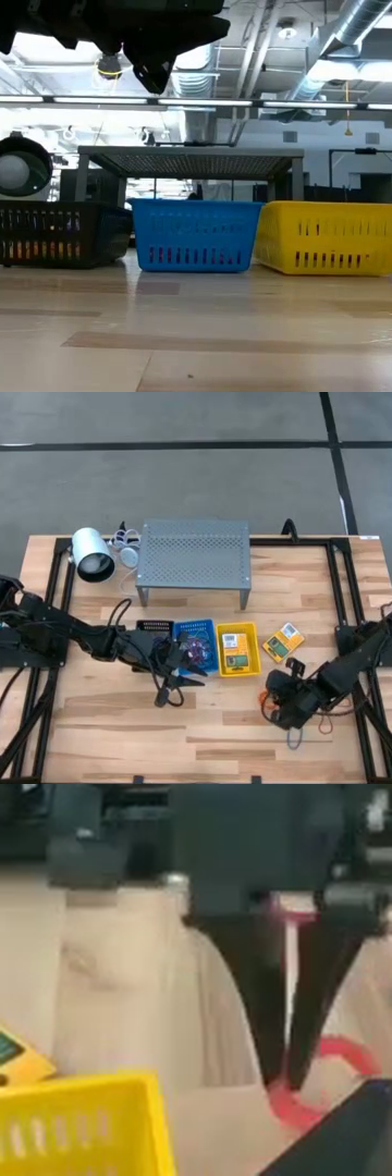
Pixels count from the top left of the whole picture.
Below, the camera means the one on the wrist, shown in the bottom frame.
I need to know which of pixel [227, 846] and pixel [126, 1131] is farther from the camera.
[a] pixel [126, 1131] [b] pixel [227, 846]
a
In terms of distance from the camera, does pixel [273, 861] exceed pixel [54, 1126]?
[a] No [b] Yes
a
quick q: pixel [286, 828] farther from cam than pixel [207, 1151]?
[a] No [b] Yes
a
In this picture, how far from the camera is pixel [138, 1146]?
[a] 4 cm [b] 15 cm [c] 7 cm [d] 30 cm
d
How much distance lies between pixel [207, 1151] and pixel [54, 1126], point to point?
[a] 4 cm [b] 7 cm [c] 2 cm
b
